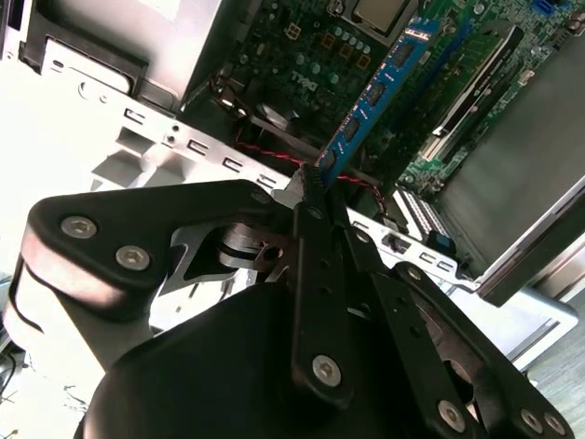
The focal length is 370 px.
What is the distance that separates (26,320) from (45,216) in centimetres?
2.7

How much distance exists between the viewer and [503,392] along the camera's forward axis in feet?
0.283

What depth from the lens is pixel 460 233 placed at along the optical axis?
340mm

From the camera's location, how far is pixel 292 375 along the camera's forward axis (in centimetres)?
6.3

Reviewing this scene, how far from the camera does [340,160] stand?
0.157m

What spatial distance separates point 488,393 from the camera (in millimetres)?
90

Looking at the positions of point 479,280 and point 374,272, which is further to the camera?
point 479,280

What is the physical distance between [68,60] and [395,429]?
0.218 m

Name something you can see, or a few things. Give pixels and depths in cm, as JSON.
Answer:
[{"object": "motherboard", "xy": [308, 42], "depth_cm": 32.0}]

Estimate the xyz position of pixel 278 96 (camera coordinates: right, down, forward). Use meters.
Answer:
(-0.011, -0.098, 0.293)

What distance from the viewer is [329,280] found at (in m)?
0.091

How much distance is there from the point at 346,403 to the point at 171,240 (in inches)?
2.08

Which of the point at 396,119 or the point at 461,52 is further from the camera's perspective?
the point at 396,119

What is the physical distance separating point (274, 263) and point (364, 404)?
0.053 m

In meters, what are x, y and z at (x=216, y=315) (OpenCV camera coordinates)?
(-0.016, 0.020, 0.077)

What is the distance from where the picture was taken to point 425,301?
11.3 cm

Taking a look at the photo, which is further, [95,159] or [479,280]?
[95,159]

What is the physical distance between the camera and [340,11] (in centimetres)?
30.6
